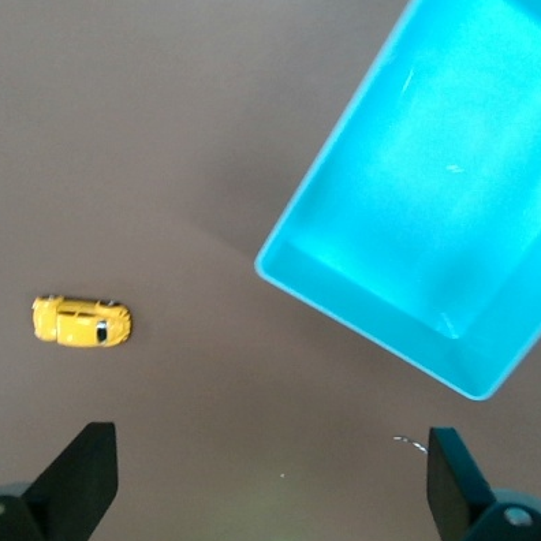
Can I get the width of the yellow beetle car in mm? 50 mm or so.
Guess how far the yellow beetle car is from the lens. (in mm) Somewhere near 556 mm.
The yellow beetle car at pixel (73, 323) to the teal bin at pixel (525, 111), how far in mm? My estimate is 501 mm.
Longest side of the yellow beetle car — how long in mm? My estimate is 106 mm.
